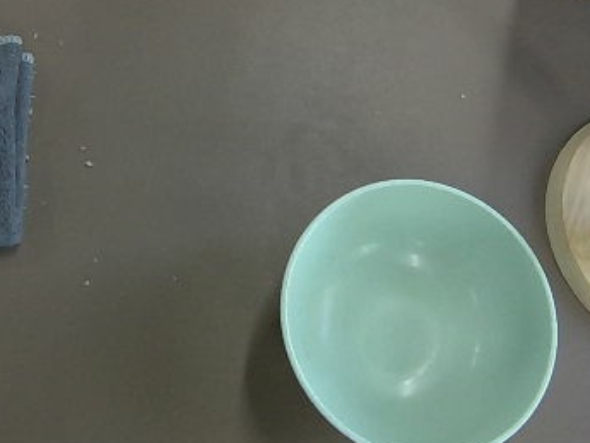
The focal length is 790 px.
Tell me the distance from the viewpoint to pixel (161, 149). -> 0.449 meters.
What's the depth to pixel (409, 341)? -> About 0.429 meters from the camera.
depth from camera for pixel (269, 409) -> I'd say 0.419 meters.
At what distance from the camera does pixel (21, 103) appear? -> That's 0.438 meters.
